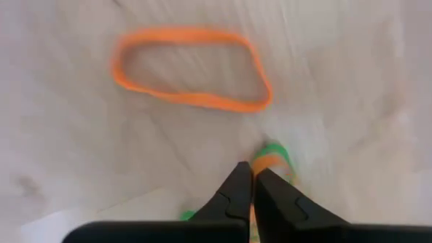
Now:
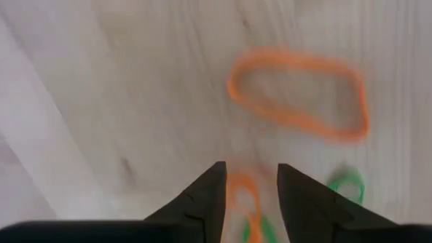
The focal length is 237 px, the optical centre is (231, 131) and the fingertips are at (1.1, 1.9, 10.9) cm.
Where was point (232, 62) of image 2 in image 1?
[109, 46]
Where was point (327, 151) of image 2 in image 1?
[243, 126]
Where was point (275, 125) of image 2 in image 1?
[179, 107]
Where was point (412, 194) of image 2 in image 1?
[333, 153]
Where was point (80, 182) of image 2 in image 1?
out of view
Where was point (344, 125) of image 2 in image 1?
[252, 96]
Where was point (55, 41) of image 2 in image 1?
out of view
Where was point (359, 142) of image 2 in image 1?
[270, 112]
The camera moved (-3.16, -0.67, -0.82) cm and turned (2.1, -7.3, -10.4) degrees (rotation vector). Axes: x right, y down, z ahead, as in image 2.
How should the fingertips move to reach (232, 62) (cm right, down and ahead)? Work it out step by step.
In image 1: (109, 46)
Lens distortion: small
Without the rotation = (109, 46) rotated by (-2.1, 7.3, 10.4) degrees = (161, 43)
Parallax in x = 161 − 232 = -71 px
Pixels from centre = 161 − 231 = -70 px
Depth = (focal length × move right − pixels from centre × move ahead) / parallax = (237 × (-3.16) − (-70) × (-0.82)) / (-71) = (-748.92 − 57.4) / (-71) = -806.32 / (-71) = 11.4 cm
Right of the camera = (x − centre x) × depth / focal length = (232 − 231) × 11.4 / 237 = 0.0 cm
Down from the camera = (y − centre y) × depth / focal length = (62 − 131) × 11.4 / 237 = -3.3 cm
From the fingertips = (right, down, depth) − fingertips = (0.0, -3.3, 11.4) − (1.1, 1.9, 10.9) = (-1.1, -5.2, 0.5) cm
Between the fingers? no
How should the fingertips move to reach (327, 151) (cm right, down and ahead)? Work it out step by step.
In image 1: (243, 126)
Lens distortion: small
Without the rotation = (243, 126) rotated by (-2.1, 7.3, 10.4) degrees = (273, 140)
Parallax in x = 273 − 327 = -54 px
Pixels from centre = 273 − 231 = 42 px
Depth = (focal length × move right − pixels from centre × move ahead) / parallax = (237 × (-3.16) − 42 × (-0.82)) / (-54) = (-748.92 − (-34.44)) / (-54) = -714.48 / (-54) = 13.2 cm
Right of the camera = (x − centre x) × depth / focal length = (327 − 231) × 13.2 / 237 = 5.3 cm
Down from the camera = (y − centre y) × depth / focal length = (151 − 131) × 13.2 / 237 = 1.1 cm
From the fingertips = (right, down, depth) − fingertips = (5.3, 1.1, 13.2) − (1.1, 1.9, 10.9) = (4.2, -0.8, 2.3) cm
Between the fingers? no
